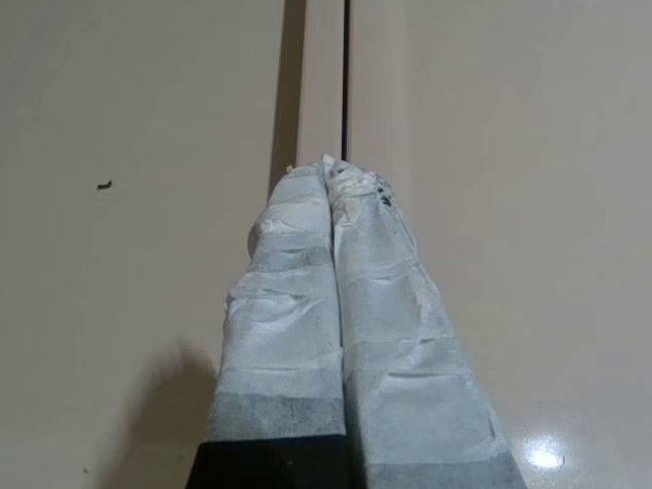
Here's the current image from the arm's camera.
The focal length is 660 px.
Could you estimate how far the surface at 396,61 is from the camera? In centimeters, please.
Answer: around 27.3 centimeters
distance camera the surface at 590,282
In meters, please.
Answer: around 0.233 meters
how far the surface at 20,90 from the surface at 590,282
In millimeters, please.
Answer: around 236 millimeters
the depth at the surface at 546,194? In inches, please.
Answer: around 9.8 inches
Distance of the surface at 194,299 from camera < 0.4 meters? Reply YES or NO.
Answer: YES
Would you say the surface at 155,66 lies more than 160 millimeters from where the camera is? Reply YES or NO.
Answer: YES
